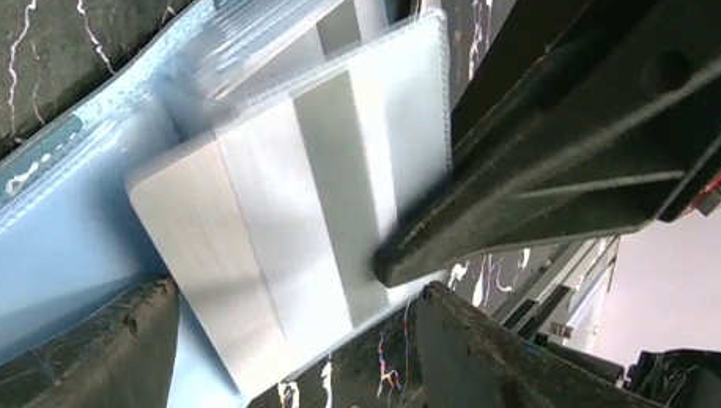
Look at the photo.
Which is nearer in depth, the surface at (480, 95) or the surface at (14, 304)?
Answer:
the surface at (14, 304)
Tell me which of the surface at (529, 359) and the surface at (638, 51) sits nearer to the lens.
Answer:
the surface at (529, 359)
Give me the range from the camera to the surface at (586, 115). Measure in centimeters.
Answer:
15.4 cm
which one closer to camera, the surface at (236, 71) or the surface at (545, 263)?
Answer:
the surface at (236, 71)
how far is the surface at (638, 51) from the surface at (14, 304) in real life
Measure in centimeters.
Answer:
13.2 cm
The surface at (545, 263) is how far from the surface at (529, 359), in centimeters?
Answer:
40.4 cm
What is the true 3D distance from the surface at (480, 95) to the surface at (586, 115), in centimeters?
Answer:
2.6 cm
